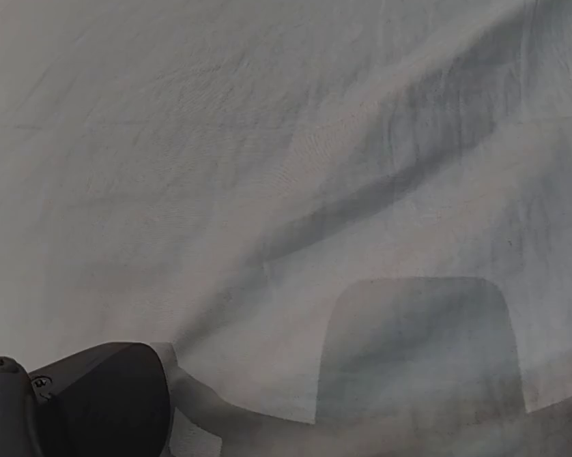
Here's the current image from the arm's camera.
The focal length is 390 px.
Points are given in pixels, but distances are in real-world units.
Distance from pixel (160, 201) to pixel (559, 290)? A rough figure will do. 12 cm.
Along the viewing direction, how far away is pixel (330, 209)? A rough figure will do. 11 cm.
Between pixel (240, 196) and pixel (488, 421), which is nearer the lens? Pixel (488, 421).
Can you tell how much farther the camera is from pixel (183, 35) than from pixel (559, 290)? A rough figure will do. 10 cm.
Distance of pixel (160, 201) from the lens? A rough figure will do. 13 cm.
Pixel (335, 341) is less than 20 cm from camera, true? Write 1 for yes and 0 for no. 1
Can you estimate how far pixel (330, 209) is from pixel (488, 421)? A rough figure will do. 7 cm.
